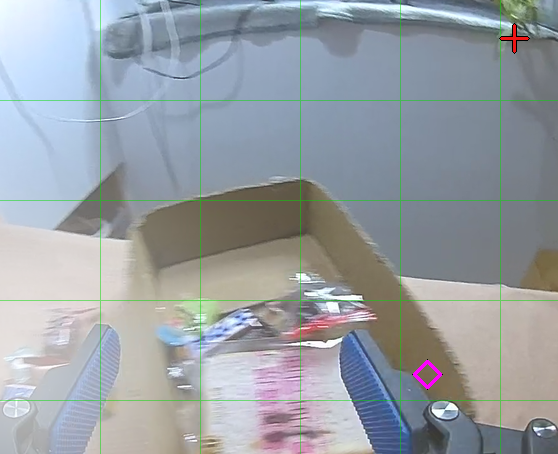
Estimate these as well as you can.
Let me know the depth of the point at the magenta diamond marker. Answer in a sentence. The camera is 21 centimeters from the point at the magenta diamond marker.
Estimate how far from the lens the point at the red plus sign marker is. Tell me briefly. Close to 49 centimeters.
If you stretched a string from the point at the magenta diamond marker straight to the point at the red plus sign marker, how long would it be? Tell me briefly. Looks like 57 centimeters.
